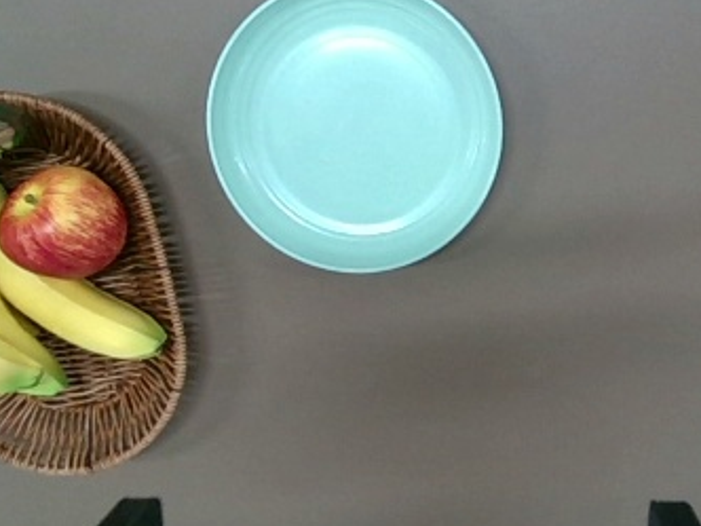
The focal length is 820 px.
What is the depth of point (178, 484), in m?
0.630
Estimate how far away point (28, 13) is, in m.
0.563
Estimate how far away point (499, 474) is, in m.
0.613
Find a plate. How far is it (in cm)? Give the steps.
Pixel: (353, 113)
Edges: (207, 123), (501, 123)
Apparent size = 501 - 207 = 294 px
Physical size ≈ 19.6 cm
Depth = focal length · physical size / apparent size = 820 · 19.6 / 294 = 54.7 cm
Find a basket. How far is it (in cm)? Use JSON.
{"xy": [112, 408], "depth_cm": 60.8}
